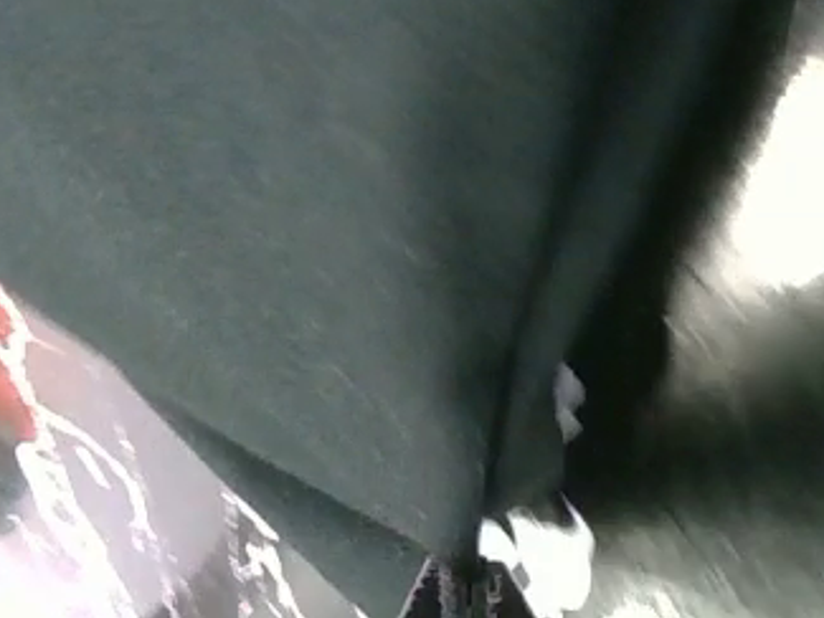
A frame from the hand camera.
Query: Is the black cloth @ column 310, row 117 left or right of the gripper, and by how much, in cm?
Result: 2 centimeters left.
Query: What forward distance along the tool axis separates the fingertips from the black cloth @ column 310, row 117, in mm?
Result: About 39 millimeters.
